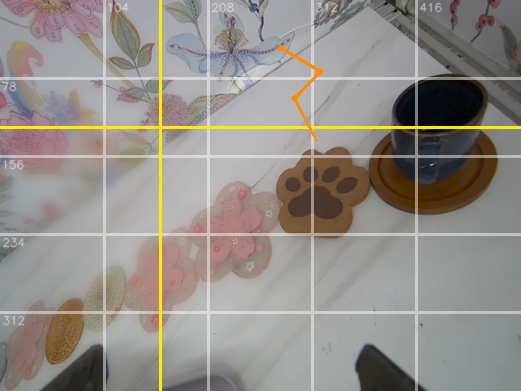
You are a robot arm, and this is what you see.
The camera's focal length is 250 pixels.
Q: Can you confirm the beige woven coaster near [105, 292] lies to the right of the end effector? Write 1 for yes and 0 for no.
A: 0
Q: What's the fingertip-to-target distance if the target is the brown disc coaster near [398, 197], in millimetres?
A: 266 mm
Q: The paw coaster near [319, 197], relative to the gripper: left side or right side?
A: Right
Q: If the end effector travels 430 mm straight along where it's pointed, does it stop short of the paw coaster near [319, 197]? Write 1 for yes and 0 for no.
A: 0
